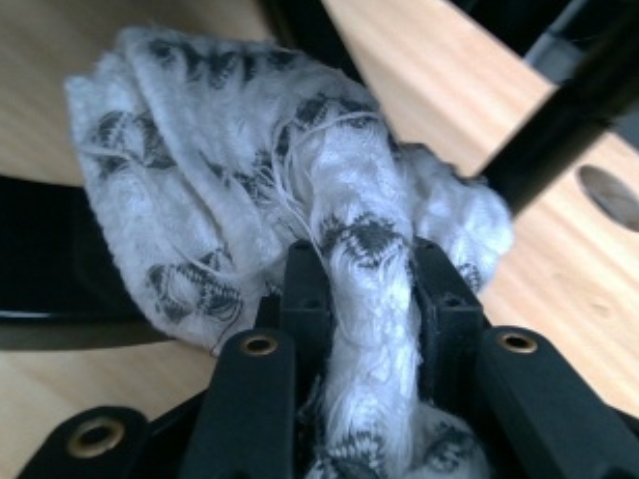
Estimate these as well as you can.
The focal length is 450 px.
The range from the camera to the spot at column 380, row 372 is 7.2 cm.
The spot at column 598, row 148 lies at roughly 28.1 cm from the camera.
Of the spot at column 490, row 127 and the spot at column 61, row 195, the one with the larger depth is the spot at column 490, row 127.
